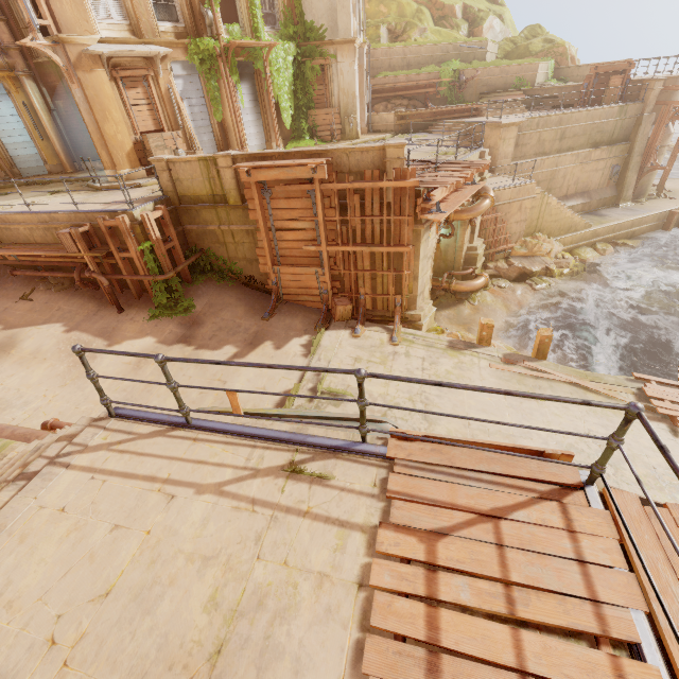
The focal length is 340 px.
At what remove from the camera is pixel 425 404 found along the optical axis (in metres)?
9.16

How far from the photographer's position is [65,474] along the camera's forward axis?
348 cm

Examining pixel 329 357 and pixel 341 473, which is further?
pixel 329 357

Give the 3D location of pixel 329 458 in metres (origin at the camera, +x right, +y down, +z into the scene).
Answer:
(-0.10, 1.19, 3.39)

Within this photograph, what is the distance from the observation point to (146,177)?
1437cm

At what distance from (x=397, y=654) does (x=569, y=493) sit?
1.88 metres

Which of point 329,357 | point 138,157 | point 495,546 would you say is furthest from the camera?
point 138,157

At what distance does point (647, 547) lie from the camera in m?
2.49

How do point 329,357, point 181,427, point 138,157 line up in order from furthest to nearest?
point 138,157 > point 329,357 > point 181,427

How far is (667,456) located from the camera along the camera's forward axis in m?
2.07

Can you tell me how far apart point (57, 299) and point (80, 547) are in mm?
12060

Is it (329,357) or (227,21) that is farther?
(227,21)

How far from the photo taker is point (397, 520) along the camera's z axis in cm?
280

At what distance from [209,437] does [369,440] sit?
5.76 ft

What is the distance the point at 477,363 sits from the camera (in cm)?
1070

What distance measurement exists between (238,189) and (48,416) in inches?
323

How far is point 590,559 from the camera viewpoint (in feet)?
8.11

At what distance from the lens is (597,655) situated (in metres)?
2.06

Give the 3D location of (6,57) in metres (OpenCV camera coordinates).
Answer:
(-14.38, -12.18, 14.68)

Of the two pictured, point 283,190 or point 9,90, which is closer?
point 283,190

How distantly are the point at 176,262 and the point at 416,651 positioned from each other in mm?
12360

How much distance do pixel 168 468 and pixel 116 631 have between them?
131 centimetres

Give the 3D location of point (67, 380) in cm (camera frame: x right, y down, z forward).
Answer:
(-753, 113, 939)
